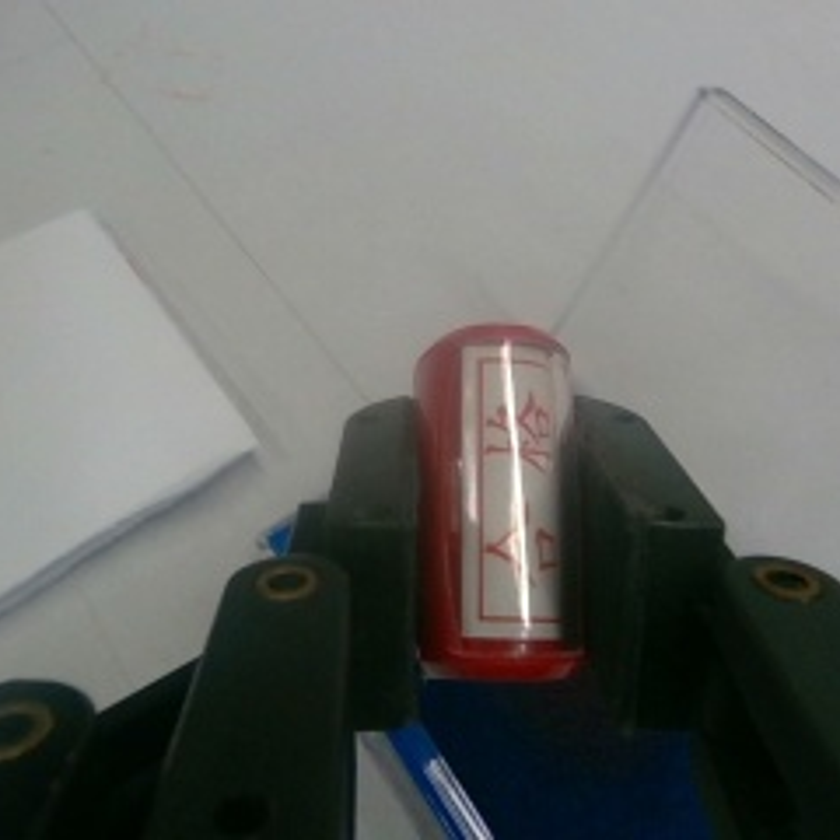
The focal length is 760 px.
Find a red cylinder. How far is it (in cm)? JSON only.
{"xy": [498, 635], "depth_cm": 8.7}
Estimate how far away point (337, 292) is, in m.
0.24
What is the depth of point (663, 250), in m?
0.24
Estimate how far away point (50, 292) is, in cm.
22.9
